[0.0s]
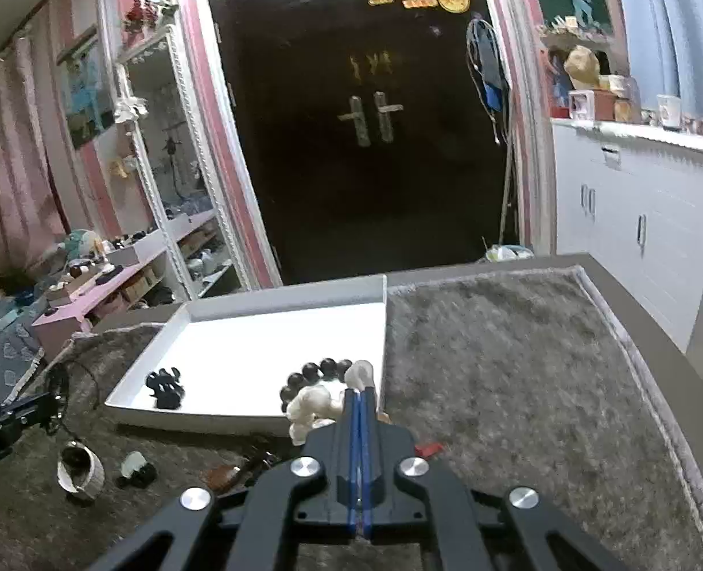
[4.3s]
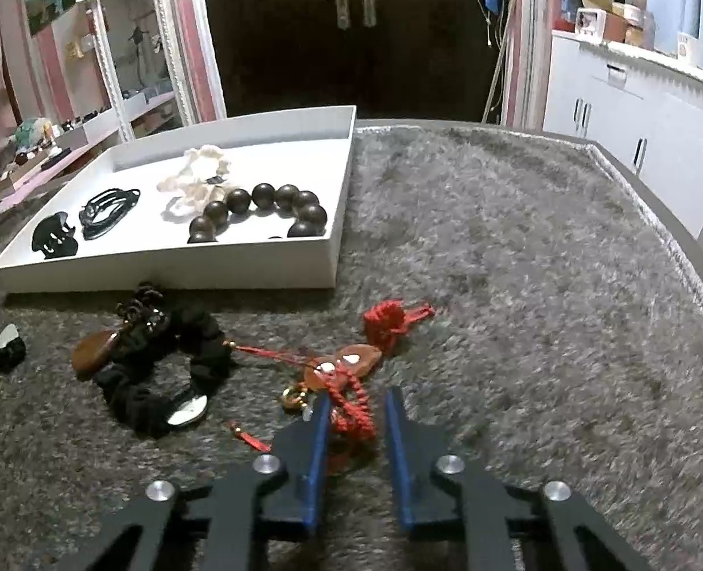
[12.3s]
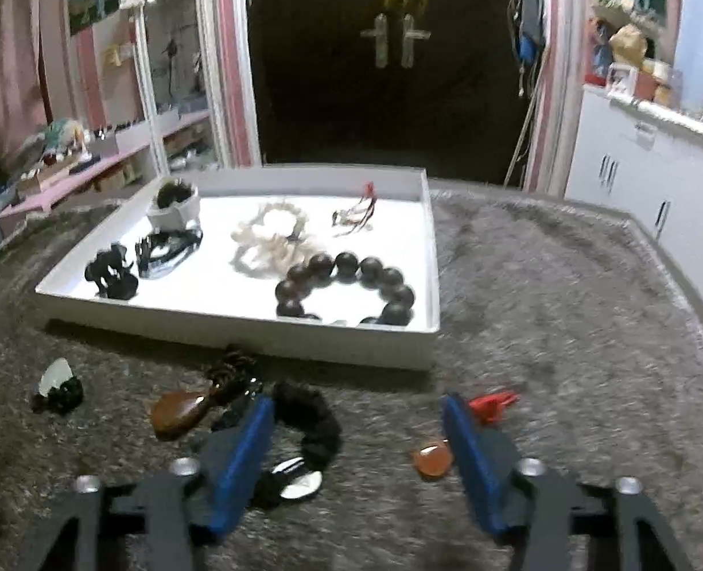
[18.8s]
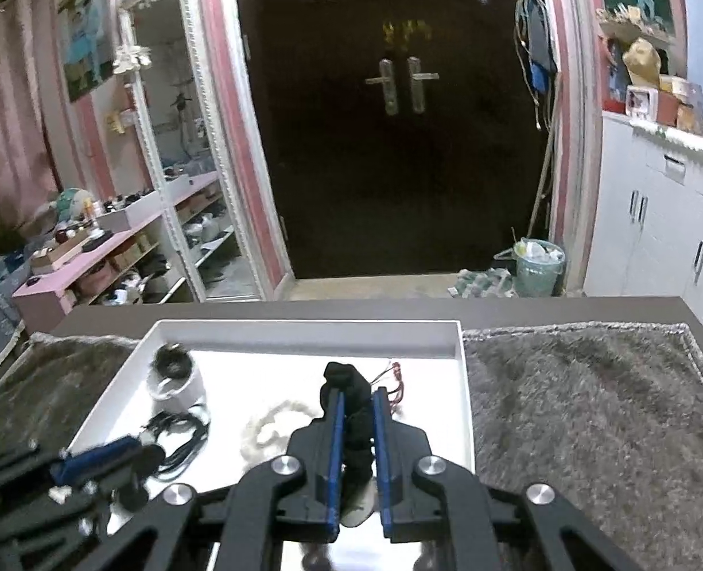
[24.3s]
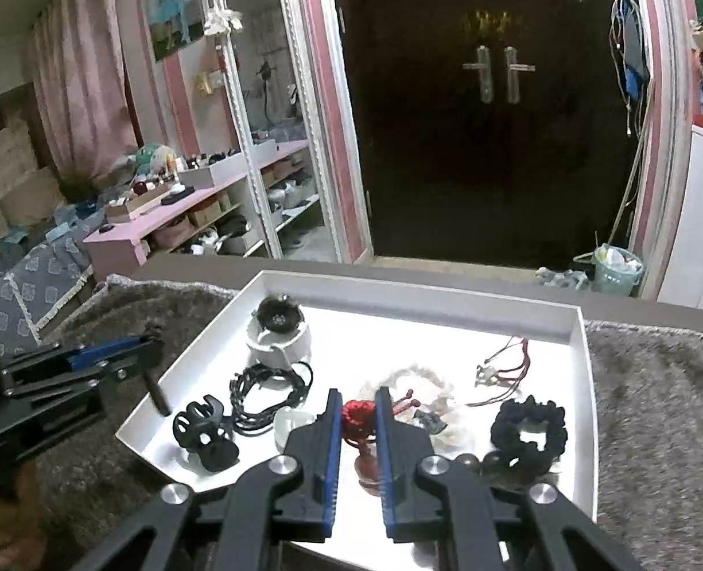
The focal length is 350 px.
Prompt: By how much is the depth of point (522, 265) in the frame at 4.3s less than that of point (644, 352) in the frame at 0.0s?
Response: 8.3 centimeters

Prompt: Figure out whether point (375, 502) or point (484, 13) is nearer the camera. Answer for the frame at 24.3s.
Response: point (375, 502)

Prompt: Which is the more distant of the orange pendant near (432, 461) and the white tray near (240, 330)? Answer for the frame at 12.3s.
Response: the white tray

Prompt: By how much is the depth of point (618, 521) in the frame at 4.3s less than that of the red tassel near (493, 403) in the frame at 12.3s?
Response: 7.6 centimeters

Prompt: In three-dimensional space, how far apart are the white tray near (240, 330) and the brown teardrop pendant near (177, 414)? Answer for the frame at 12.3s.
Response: 6.1 centimeters

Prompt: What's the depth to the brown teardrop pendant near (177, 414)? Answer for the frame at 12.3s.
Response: 16.6 centimeters

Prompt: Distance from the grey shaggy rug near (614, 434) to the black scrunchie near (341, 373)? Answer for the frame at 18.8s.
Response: 24.1 centimeters

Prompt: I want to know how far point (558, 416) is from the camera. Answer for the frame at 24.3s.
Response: 20.0 centimeters

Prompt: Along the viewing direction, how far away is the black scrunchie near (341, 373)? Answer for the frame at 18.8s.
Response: 12.1 centimeters

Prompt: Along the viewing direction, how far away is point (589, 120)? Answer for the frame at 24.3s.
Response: 118.9 centimeters

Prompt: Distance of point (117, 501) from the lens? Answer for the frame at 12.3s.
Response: 5.8 centimeters

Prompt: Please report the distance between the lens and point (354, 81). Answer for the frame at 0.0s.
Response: 158.3 centimeters

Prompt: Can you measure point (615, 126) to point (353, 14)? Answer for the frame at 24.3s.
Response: 131.6 centimeters

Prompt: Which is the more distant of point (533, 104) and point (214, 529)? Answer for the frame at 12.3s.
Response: point (533, 104)

